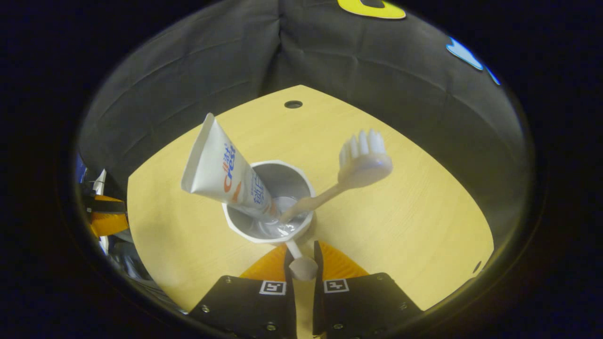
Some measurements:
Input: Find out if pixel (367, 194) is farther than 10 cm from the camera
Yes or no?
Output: yes
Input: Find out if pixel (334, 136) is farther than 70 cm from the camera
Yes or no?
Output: no
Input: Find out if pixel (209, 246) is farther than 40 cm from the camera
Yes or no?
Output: no
